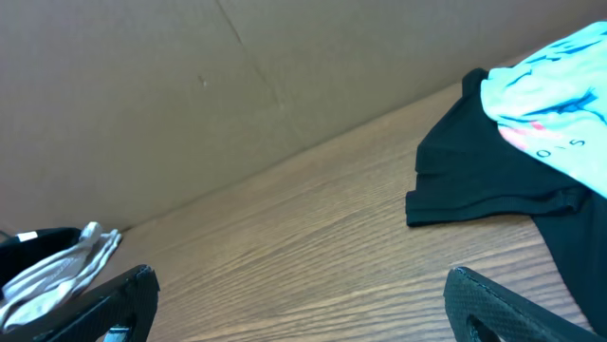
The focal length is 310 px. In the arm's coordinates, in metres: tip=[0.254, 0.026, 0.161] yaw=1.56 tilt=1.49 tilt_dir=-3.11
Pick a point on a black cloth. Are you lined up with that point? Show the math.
Black cloth: at (481, 180)
Going straight down, the gripper lands: below the picture
Offset right in the picture ≈ 0.124 m
Offset up in the picture ≈ 0.211 m
Picture right, in the arm's axes = (cos(yaw), sin(yaw)) = (cos(1.56), sin(1.56)) = (0.011, 1.000)
Picture up, in the arm's axes = (-sin(yaw), cos(yaw)) = (-1.000, 0.011)
Move = offset right · picture right + offset up · picture up = 0.124 · (0.011, 1.000) + 0.211 · (-1.000, 0.011) = (-0.210, 0.126) m
Target = tip + move = (0.254, 0.026) + (-0.210, 0.126) = (0.044, 0.152) m
Distance to move = √((-0.210)² + 0.126²) = 0.245 m
Lined up (within 0.02 m)? 0.245 ≥ 0.02, so no
